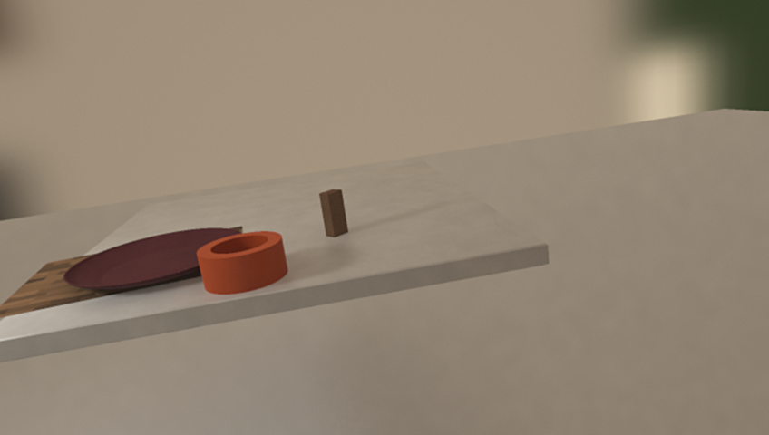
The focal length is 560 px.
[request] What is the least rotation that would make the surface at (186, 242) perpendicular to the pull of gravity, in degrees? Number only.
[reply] 18
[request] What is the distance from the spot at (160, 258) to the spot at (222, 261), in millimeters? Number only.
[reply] 257
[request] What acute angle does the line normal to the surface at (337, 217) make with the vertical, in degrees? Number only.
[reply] 90
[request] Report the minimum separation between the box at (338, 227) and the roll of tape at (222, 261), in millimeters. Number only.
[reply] 121
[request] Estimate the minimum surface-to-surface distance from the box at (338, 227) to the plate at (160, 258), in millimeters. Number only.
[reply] 128
